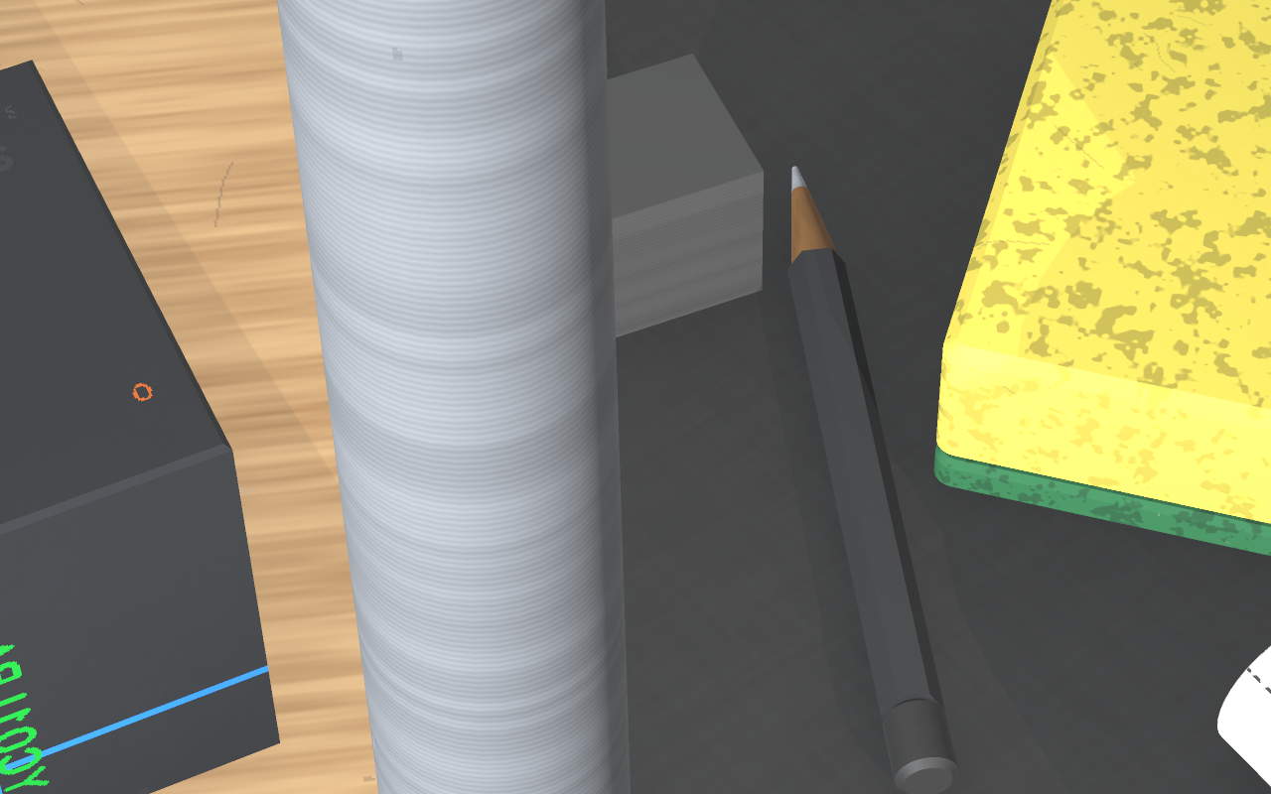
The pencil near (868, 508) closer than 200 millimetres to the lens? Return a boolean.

False

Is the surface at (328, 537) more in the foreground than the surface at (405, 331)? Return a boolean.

False

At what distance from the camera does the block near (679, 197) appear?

517 millimetres.

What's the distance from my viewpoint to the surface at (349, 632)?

491 millimetres.

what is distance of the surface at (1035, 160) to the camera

516 millimetres.

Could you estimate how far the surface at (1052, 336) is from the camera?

495 millimetres.

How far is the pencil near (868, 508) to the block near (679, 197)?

53 millimetres.

